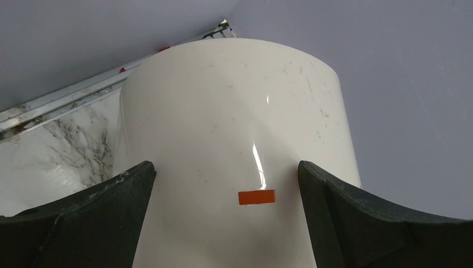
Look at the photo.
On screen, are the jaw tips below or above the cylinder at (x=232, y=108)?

below

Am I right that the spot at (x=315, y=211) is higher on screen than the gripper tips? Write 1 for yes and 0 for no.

0

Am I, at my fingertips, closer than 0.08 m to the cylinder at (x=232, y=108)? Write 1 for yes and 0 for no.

1

